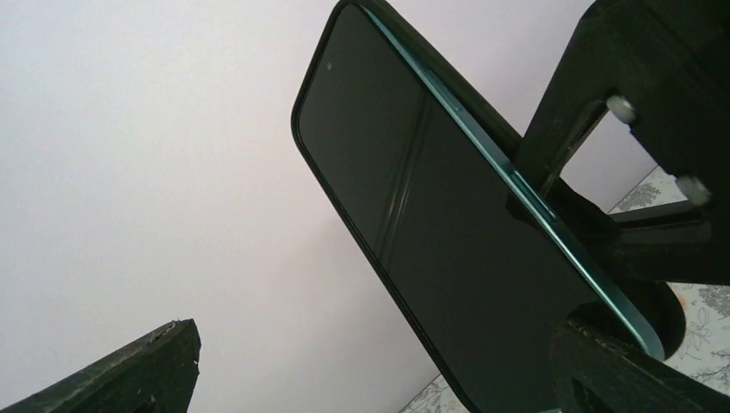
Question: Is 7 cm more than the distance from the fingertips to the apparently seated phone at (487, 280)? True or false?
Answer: true

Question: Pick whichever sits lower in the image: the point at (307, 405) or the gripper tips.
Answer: the point at (307, 405)

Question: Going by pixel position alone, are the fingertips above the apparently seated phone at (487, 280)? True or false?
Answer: false

